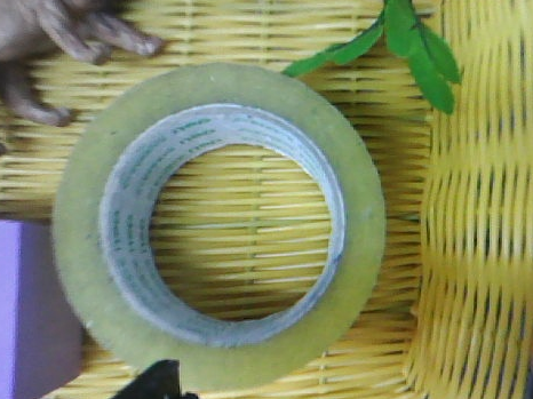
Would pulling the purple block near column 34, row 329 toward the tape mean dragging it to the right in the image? yes
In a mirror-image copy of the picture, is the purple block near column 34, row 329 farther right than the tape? yes
